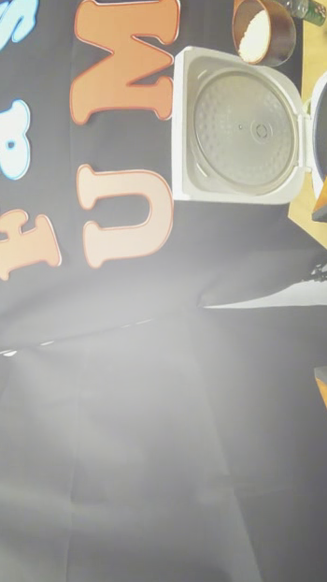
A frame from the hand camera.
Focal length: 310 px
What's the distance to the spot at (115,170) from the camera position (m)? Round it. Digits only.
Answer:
0.80
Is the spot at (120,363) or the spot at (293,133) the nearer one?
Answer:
spot at (293,133)
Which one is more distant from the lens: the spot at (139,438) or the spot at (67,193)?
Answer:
spot at (67,193)
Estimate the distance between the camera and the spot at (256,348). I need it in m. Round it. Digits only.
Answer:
0.91
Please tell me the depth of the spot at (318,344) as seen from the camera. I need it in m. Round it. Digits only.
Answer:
0.93
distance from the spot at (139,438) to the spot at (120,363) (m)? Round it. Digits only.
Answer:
0.32
